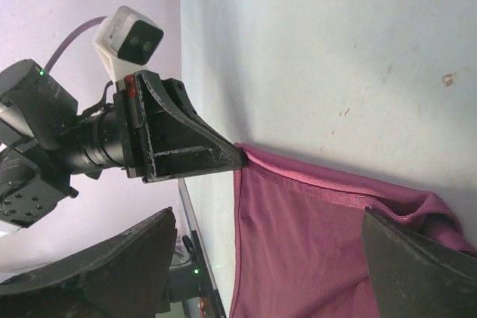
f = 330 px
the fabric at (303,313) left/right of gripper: right
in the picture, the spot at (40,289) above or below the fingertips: below
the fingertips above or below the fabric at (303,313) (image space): above
